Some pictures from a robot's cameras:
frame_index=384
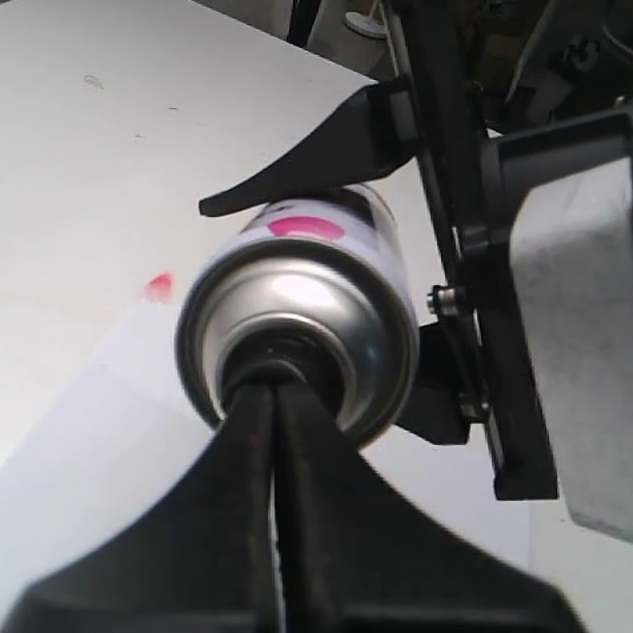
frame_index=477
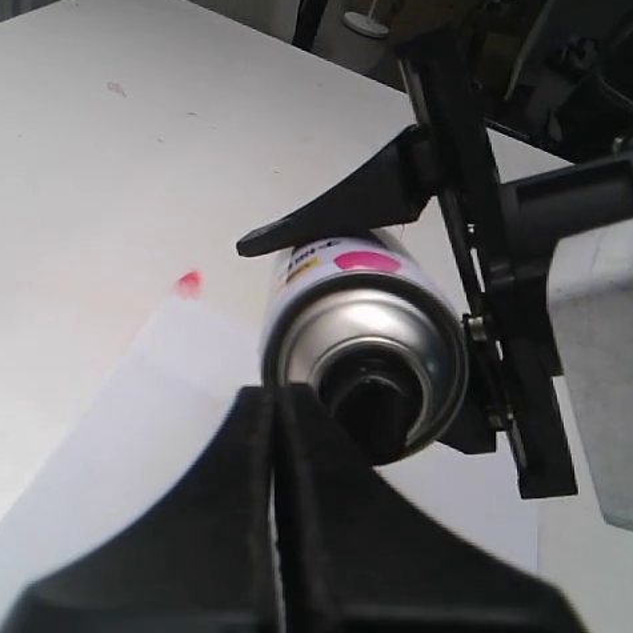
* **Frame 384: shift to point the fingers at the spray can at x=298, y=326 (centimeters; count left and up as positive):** [-0.5, +1.6]
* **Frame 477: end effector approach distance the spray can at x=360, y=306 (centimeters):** 4.4
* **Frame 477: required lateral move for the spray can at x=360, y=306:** right
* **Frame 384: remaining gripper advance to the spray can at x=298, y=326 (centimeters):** 2.4
